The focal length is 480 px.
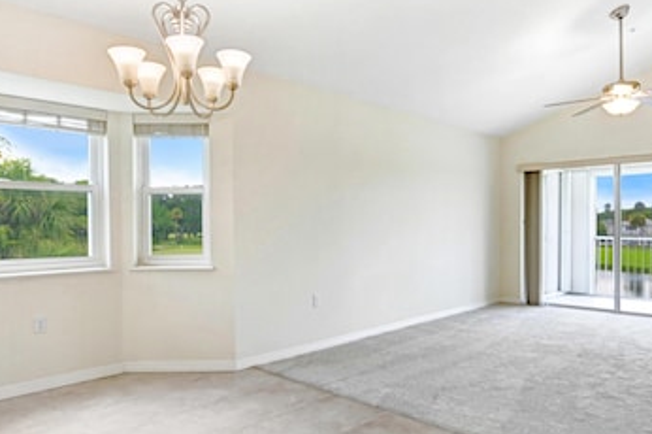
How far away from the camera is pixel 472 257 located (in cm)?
666

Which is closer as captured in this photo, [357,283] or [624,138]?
[357,283]

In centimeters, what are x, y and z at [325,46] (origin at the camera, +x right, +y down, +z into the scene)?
(-1, -139, 393)

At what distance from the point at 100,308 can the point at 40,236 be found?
0.72 meters

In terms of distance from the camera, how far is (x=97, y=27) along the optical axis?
130 inches

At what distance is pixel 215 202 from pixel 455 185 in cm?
355

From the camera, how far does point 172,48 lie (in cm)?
202

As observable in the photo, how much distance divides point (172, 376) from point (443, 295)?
3632mm

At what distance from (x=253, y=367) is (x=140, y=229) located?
151cm

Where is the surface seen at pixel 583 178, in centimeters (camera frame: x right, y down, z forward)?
(407, -60, 765)

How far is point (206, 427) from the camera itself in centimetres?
285

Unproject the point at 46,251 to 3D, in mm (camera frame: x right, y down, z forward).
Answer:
(-2184, 275, 3675)

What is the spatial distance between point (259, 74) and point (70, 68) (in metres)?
1.46

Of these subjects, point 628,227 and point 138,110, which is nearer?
point 138,110

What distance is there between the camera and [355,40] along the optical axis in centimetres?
395

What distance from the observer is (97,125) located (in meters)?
3.80

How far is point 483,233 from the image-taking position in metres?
6.88

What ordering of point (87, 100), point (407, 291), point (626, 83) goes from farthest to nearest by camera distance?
point (407, 291)
point (626, 83)
point (87, 100)

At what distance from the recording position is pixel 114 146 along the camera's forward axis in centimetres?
389

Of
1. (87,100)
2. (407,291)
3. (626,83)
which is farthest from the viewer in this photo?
(407,291)

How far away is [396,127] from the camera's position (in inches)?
215

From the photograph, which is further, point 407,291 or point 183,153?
point 407,291

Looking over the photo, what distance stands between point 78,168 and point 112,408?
1877 mm
